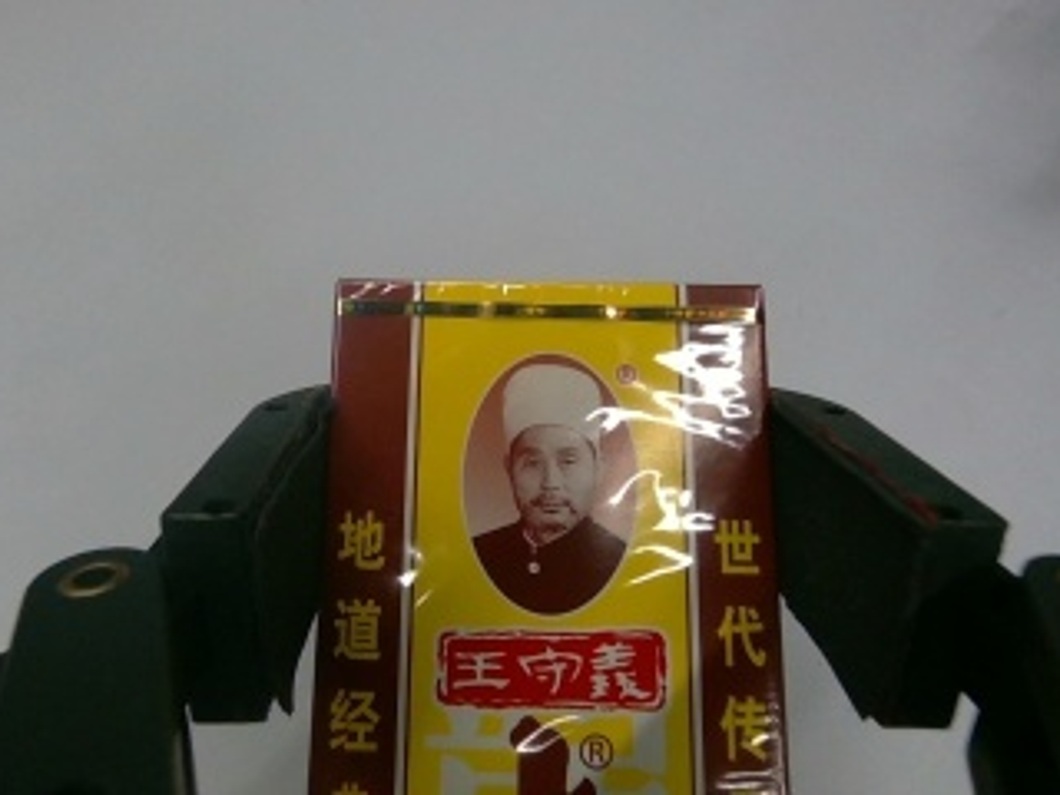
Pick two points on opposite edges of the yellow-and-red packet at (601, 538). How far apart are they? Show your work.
True size ≈ 5.5 cm
Edges: (329, 538), (773, 538)
Size in the image = 773 - 329 = 444 px
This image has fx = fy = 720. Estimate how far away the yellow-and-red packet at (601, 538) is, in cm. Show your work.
Distance from the camera = focal length × true size / size in the image = 720 × 5.5 / 444 = 8.9 cm
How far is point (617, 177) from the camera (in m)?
0.196
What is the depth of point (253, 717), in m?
0.072
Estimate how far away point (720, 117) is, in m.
0.202
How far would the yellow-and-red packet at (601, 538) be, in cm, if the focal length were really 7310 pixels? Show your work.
Distance from the camera = focal length × true size / size in the image = 7310 × 5.5 / 444 = 90.6 cm
